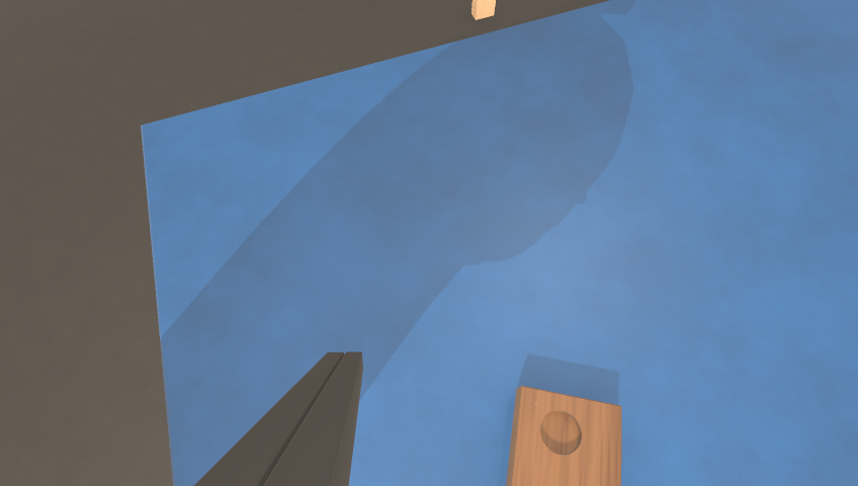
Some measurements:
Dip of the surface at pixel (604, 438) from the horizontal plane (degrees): 0
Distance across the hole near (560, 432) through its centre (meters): 0.018
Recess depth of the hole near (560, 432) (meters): 0.004
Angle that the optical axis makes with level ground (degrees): 65
